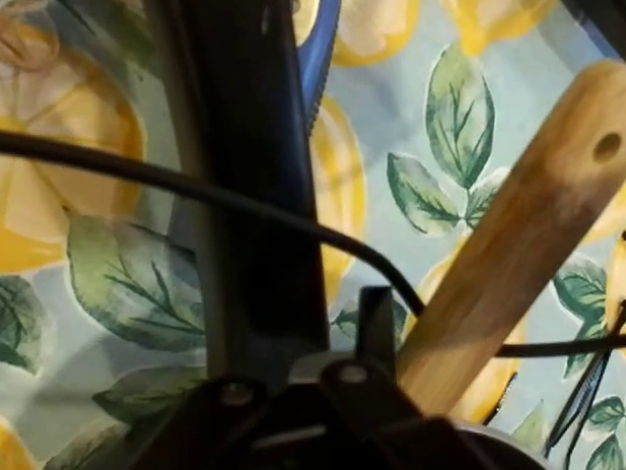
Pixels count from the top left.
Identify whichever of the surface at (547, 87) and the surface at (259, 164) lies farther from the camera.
The surface at (547, 87).

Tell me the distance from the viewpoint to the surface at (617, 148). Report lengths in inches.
5.2 inches.

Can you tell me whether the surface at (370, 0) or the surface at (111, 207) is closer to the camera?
The surface at (111, 207).

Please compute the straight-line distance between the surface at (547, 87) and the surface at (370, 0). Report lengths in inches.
3.8 inches.

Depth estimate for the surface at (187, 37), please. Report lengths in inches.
5.2 inches.

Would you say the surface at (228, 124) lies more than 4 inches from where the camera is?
Yes.

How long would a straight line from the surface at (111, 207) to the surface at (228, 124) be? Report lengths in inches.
4.2 inches.

